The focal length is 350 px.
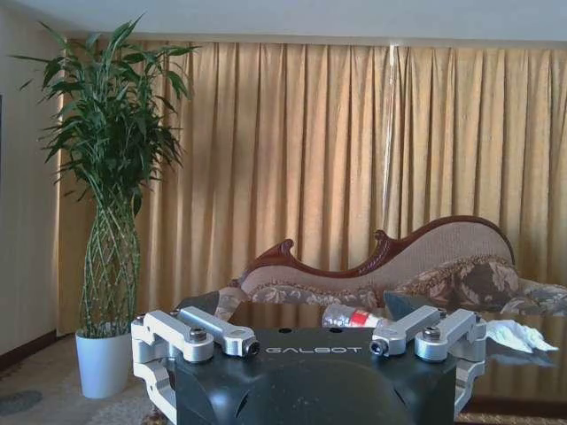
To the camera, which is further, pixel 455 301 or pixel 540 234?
pixel 540 234

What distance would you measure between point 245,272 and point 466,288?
4.004 ft

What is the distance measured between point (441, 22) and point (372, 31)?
424 mm

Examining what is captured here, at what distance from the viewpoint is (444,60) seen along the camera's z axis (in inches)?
104.50

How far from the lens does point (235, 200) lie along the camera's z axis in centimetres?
268.6

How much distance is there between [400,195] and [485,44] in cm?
128.5

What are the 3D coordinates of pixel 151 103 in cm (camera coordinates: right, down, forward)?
(-86.3, -74.1, 225.5)

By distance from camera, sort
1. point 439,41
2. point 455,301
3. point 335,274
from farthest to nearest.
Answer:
point 439,41 → point 335,274 → point 455,301

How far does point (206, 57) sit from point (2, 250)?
1924 mm

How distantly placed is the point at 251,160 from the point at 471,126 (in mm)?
1705

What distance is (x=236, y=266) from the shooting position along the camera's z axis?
8.852ft

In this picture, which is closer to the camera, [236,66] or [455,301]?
[455,301]

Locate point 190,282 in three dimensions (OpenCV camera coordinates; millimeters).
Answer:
(-725, 507, 2687)

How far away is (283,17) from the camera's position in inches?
85.78

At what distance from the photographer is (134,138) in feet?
6.366

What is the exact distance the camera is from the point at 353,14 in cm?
210.8

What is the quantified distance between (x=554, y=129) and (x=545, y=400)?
2852mm

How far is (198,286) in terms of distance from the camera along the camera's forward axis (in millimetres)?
2700

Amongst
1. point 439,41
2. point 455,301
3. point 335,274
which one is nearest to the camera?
point 455,301

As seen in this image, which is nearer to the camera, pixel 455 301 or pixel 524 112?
pixel 455 301

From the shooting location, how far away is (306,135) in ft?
8.719

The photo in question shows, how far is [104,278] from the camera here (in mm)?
1997

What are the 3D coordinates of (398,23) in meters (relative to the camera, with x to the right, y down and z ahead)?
(0.718, -1.229, 2.196)
